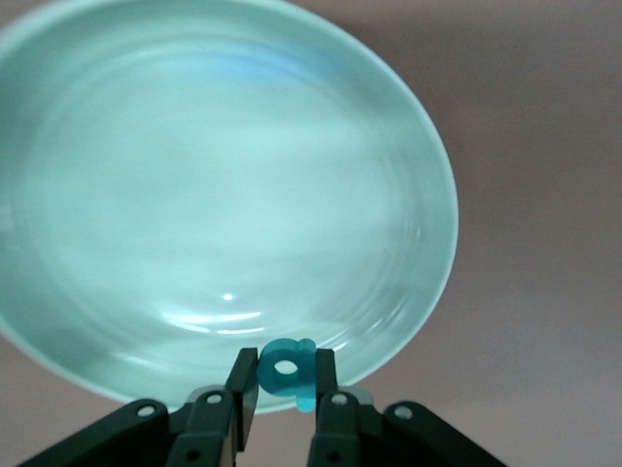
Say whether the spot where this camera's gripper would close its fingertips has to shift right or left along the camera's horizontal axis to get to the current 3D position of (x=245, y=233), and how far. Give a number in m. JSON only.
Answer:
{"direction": "left", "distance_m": 0.020}

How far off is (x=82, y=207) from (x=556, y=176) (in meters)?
0.210

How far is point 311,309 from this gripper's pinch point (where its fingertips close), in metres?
0.041

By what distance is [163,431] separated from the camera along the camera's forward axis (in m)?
0.108

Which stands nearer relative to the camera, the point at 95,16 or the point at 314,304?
the point at 95,16

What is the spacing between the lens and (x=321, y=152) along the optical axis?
0.154m

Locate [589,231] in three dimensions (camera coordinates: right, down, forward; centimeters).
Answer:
(13.9, -0.2, 18.8)

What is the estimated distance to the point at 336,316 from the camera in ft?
0.654

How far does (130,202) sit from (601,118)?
0.203m

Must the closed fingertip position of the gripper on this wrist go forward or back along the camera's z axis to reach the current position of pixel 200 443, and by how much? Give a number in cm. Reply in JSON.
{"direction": "back", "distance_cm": 7.2}

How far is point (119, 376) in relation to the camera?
195 mm

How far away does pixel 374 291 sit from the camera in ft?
0.619

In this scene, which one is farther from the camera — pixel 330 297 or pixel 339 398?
pixel 330 297

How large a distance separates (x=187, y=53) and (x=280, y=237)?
84 mm

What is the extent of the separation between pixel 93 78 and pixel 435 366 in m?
0.230

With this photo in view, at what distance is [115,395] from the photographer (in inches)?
7.51

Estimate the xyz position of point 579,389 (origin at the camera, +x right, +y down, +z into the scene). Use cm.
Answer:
(18.4, 10.7, 25.8)

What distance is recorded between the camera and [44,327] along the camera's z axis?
17.4cm

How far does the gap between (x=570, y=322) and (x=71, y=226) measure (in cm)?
27.1

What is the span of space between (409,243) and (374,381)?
11.2 cm

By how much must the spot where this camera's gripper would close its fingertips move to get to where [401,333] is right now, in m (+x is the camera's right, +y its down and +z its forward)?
(0.055, -0.011, 0.023)

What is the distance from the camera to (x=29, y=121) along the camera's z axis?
0.133m

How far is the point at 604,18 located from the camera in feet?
0.452

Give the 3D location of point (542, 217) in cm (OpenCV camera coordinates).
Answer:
(11.2, -0.9, 18.2)

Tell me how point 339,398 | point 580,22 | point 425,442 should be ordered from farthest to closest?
point 580,22
point 339,398
point 425,442

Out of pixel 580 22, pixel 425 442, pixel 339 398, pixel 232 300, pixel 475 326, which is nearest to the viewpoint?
pixel 425 442

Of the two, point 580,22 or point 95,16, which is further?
point 580,22
